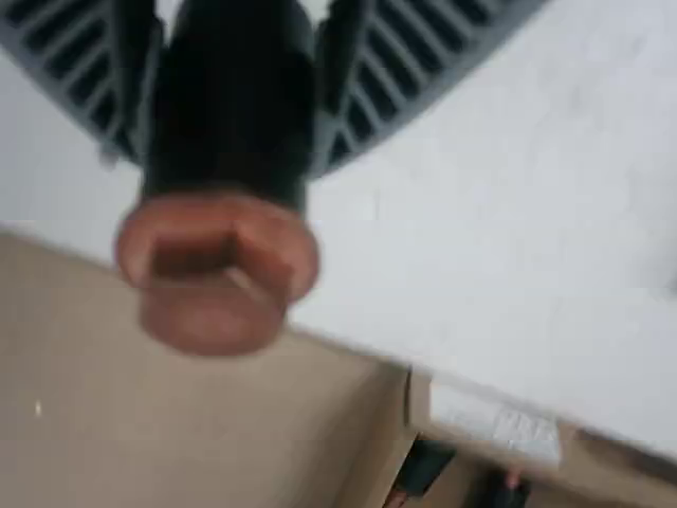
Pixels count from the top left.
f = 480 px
Query: What is the distance between the camera and the spot at column 44, row 66?
Result: Approx. 2.9 inches.
Query: From where this photo was taken, how far away is the spot at column 47, row 31?
Result: Approx. 2.8 inches.
Query: distance from camera to the spot at column 347, row 425?
Result: Approx. 11.9 inches.
Query: Is the spot at column 111, row 100 more remote from the camera than the spot at column 379, row 383? True or false?
Result: False.
Query: From the viewpoint of this shot, is the spot at column 582, row 427 under 5 inches away? True or false?
Result: False.
